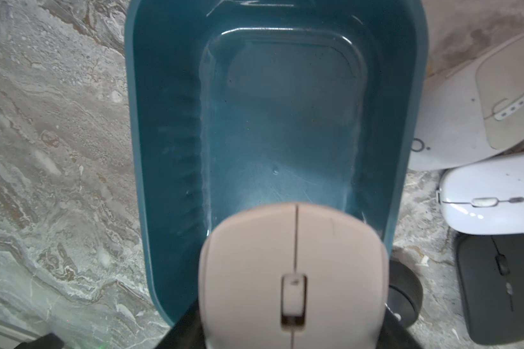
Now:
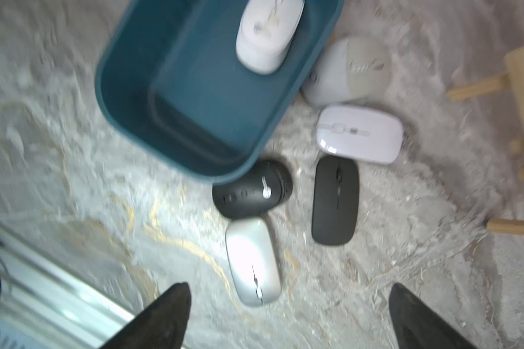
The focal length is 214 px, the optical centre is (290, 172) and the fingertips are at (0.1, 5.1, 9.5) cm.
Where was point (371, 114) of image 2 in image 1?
out of view
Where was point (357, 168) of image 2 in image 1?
out of view
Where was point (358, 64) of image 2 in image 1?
[508, 100]
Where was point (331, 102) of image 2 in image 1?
[458, 166]
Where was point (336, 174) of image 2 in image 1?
[496, 264]
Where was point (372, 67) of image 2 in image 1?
out of view
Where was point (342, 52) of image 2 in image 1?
[468, 95]
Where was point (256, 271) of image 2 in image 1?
out of view
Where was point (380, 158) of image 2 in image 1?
out of view
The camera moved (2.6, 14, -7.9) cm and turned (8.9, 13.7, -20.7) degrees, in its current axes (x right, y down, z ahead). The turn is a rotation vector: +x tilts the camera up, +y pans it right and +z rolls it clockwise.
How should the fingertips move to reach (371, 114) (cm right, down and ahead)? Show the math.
In image 1: out of view, so can't triangulate
Depth by eye ≈ 26.0 cm
Right of the camera ≈ 9.9 cm
Down from the camera ≈ -6.6 cm
From the fingertips = (right, down, depth) - fingertips = (9.9, -6.6, 26.0) - (0.1, 5.1, 9.5) = (9.8, -11.7, 16.5) cm
Between the fingers? no
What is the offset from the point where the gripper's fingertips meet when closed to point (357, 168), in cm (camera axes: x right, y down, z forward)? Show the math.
In image 1: out of view, so can't triangulate
Depth by eye ≈ 27.2 cm
Right of the camera = (x - centre x) × depth / focal length = (357 - 290) × 27.2 / 214 = 8.5 cm
Down from the camera = (y - centre y) × depth / focal length = (168 - 172) × 27.2 / 214 = -0.5 cm
From the fingertips = (right, down, depth) - fingertips = (8.5, -0.5, 27.2) - (0.1, 5.1, 9.5) = (8.4, -5.6, 17.7) cm
Between the fingers? no
